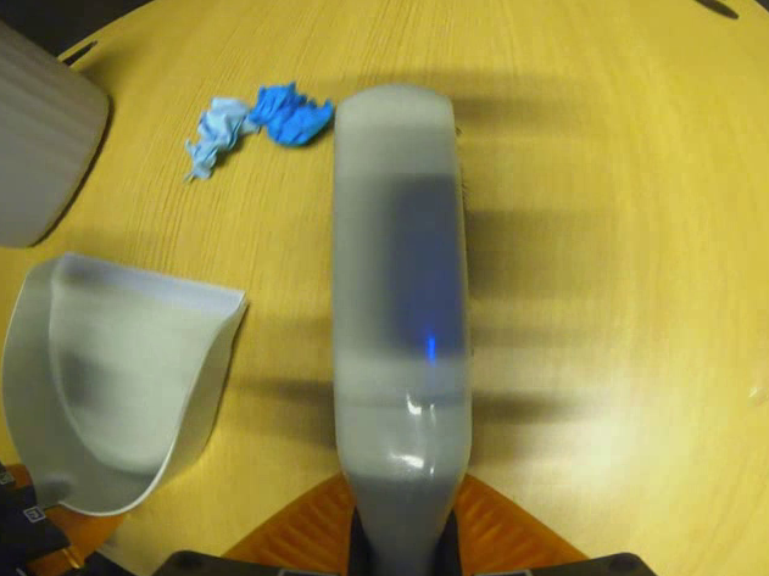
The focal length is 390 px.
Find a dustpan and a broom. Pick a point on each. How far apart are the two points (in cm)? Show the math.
Dustpan: pixel (137, 357), depth: about 19.9 cm
Broom: pixel (399, 300), depth: about 9.8 cm
Difference in the image plane: about 16.4 cm
Depth difference = 19.9 - 9.8 = 10.1 cm
Total distance = sqrt(difference in the image plane^2 + depth difference^2) = sqrt(16.4^2 + 10.1^2) = 19.3 cm
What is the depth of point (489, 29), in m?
0.188
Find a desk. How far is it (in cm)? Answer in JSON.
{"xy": [652, 228], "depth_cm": 16.7}
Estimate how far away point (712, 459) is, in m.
0.153
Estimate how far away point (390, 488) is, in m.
0.095
